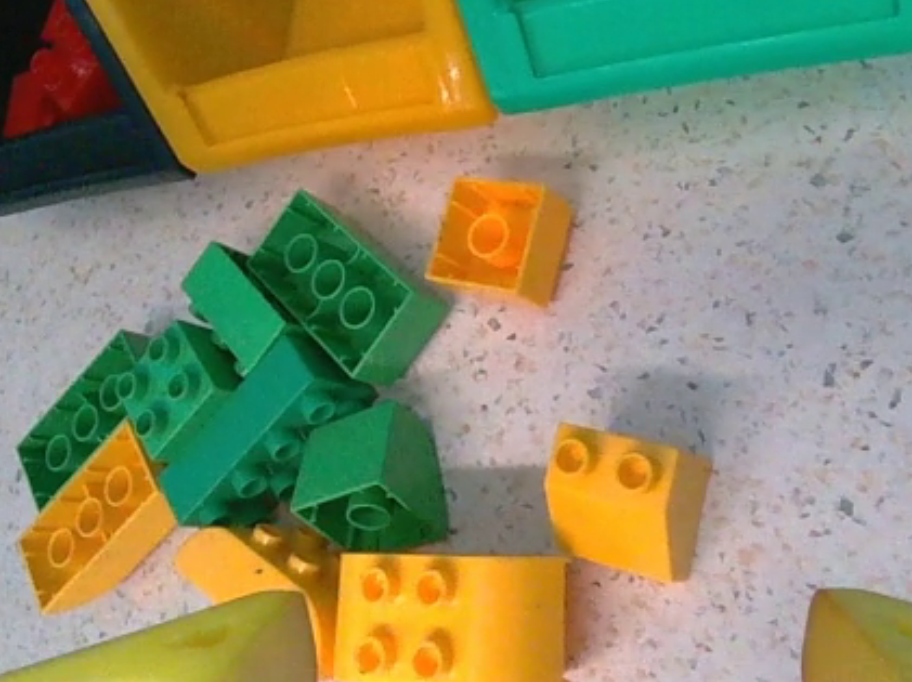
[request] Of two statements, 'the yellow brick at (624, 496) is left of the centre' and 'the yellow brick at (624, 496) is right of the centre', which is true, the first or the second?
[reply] the second
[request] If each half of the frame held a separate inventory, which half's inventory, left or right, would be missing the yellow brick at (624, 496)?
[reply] left
